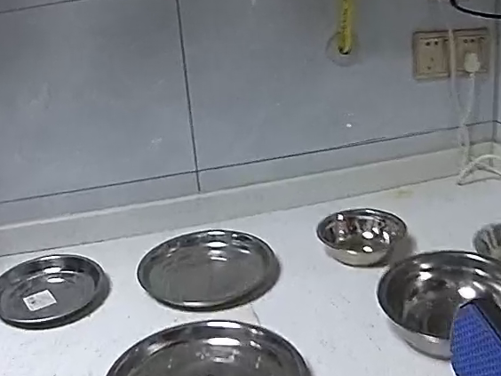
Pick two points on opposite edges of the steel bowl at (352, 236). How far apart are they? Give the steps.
Real size ≈ 12.2 cm
Edges: (318, 237), (403, 237)
Apparent size = 403 - 318 = 85 px
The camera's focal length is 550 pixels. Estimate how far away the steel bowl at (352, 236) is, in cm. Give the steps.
Distance = focal length * real size / apparent size = 550 * 12.2 / 85 = 78.9 cm
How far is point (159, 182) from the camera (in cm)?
87.0
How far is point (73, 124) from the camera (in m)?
0.815
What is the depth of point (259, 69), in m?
0.846
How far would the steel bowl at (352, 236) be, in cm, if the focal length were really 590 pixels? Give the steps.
Distance = focal length * real size / apparent size = 590 * 12.2 / 85 = 84.7 cm
